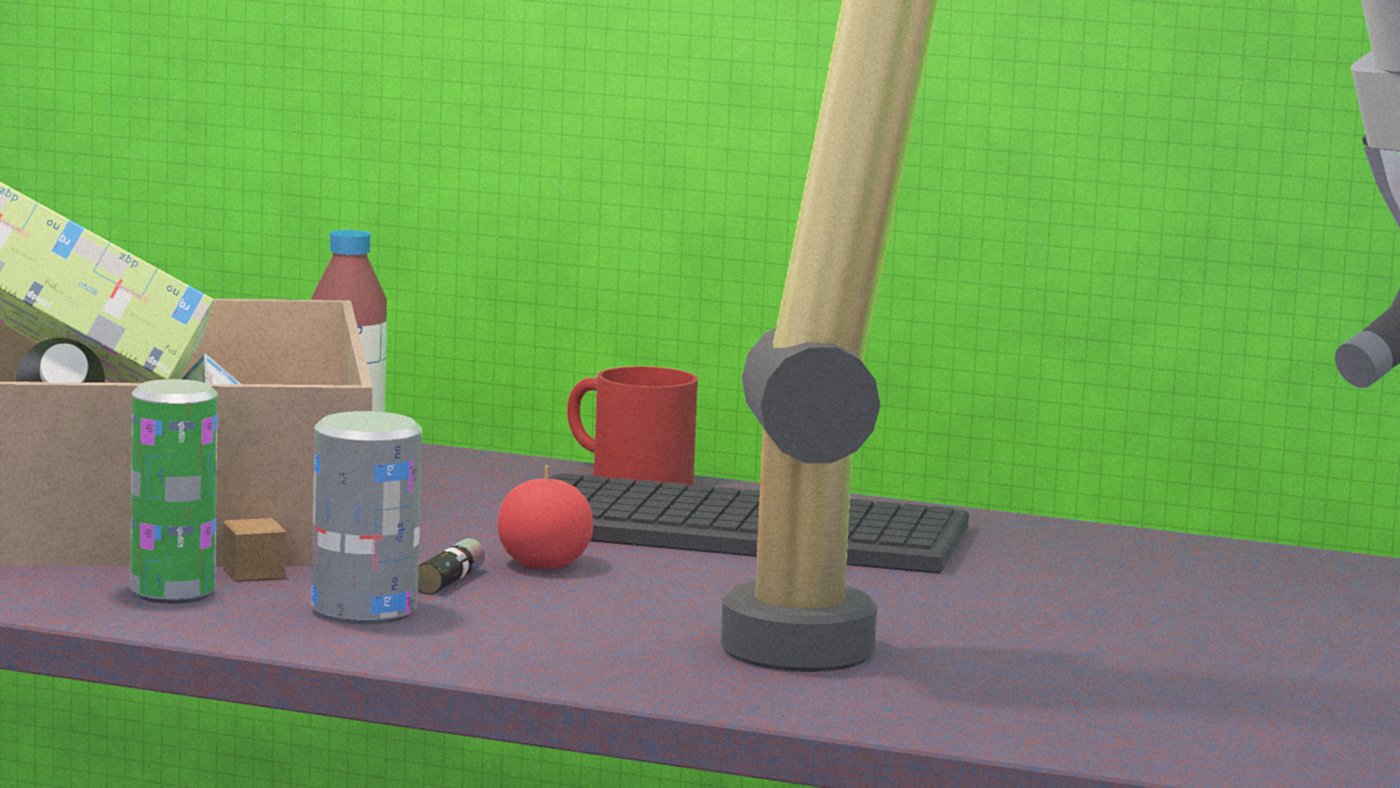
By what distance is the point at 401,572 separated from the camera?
87.82 inches

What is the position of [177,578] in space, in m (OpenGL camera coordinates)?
(-0.326, -0.115, -2.252)

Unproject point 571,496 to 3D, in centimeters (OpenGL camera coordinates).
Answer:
(-8.4, -6.7, -236.0)

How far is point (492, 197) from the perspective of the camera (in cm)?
289.1

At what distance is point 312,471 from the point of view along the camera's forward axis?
2.347m

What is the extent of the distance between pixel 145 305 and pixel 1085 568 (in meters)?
0.651

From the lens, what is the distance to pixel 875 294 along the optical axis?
2.158 metres

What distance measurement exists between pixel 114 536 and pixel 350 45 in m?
0.687

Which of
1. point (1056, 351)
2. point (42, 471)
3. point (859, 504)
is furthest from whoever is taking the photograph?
point (1056, 351)

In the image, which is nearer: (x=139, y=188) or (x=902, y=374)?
(x=902, y=374)

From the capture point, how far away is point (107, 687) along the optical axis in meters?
3.090

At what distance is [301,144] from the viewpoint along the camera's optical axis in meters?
2.936

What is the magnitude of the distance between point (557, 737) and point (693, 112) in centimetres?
84.4

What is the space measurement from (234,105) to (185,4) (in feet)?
0.300

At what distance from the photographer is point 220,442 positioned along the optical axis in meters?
2.334

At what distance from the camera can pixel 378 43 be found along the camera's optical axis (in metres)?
2.897

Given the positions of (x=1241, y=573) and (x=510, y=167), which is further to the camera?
(x=510, y=167)
